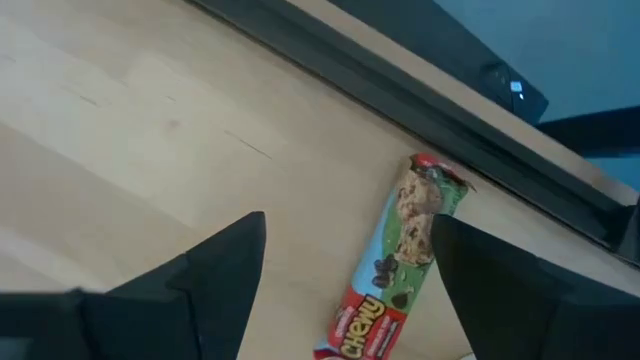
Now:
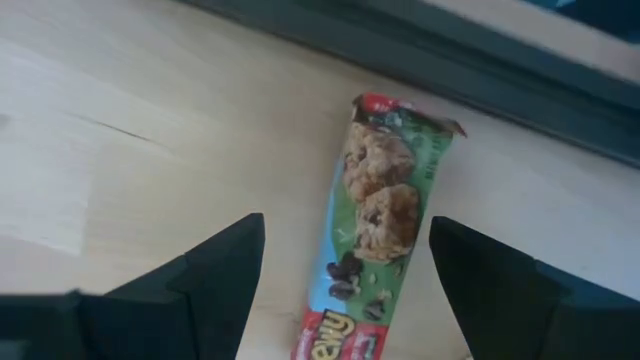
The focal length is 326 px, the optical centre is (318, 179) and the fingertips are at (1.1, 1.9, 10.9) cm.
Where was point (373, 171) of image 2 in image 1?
[417, 202]
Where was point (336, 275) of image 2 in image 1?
[379, 269]
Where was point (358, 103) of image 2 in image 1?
[412, 158]
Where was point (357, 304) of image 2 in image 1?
[389, 294]
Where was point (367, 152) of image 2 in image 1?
[415, 189]
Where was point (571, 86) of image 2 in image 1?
[545, 174]
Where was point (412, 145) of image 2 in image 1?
[442, 191]
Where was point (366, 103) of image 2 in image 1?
[419, 159]
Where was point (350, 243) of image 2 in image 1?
[393, 248]
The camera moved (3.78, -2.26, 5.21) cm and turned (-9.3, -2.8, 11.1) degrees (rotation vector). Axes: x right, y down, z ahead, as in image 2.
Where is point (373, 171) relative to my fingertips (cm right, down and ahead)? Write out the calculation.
Same point in image 1: (417, 202)
Lens distortion: small
Corrected for the turn = (417, 202) rotated by (9.3, 2.8, -11.1) degrees = (433, 128)
Shift in x = 433 − 373 = 60 px
Pixels from centre = 433 − 318 = 115 px
Depth = (focal length × move right − pixels from centre × move ahead) ÷ shift = (326 × 3.78 − 115 × 5.21) ÷ 60 = (1232.28 − 599.15) ÷ 60 = 633.13 ÷ 60 = 10.6 cm
Right of the camera = (x − centre x) × depth ÷ focal length = (373 − 318) × 10.6 ÷ 326 = 1.8 cm
Down from the camera = (y − centre y) × depth ÷ focal length = (171 − 179) × 10.6 ÷ 326 = -0.3 cm
Offset = (right, down, depth) − fingertips = (1.8, -0.3, 10.6) − (1.1, 1.9, 10.9) = (0.7, -2.2, -0.3) cm
Would closing now pinch that exact spot? no
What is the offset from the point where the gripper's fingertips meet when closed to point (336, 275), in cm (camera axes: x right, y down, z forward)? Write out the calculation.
Same point in image 1: (379, 269)
Lens distortion: small
Corrected for the turn = (379, 269) rotated by (9.3, 2.8, -11.1) degrees = (405, 200)
Shift in y = 200 − 275 = -75 px
Pixels from centre = 200 − 179 = 21 px
Depth = (focal length × move down − pixels from centre × move ahead) ÷ shift = (326 × (-2.26) − 21 × 5.21) ÷ (-75) = (-736.76 − 109.41) ÷ (-75) = -846.17 ÷ (-75) = 11.3 cm
Right of the camera = (x − centre x) × depth ÷ focal length = (336 − 318) × 11.3 ÷ 326 = 0.6 cm
Down from the camera = (y − centre y) × depth ÷ focal length = (275 − 179) × 11.3 ÷ 326 = 3.3 cm
Offset = (right, down, depth) − fingertips = (0.6, 3.3, 11.3) − (1.1, 1.9, 10.9) = (-0.5, 1.4, 0.4) cm
Would closing now pinch that exact spot? maybe
